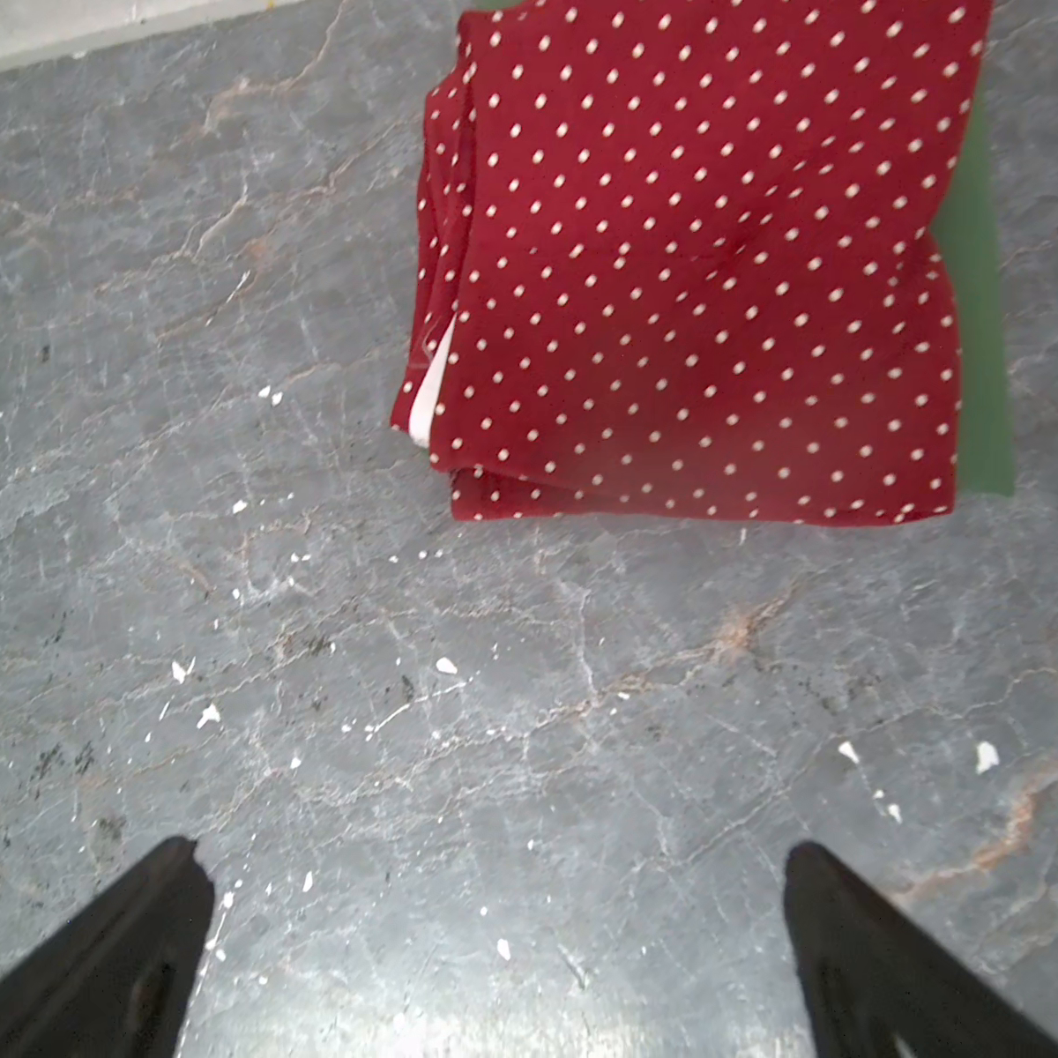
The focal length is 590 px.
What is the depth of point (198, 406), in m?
0.291
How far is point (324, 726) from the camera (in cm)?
25.7
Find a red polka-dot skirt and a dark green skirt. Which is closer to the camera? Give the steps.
Red polka-dot skirt: pixel (692, 274), depth: about 20.9 cm
Dark green skirt: pixel (981, 302), depth: about 24.3 cm
Compare the depths: 20.9 < 24.3
Answer: red polka-dot skirt
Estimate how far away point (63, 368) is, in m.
0.306
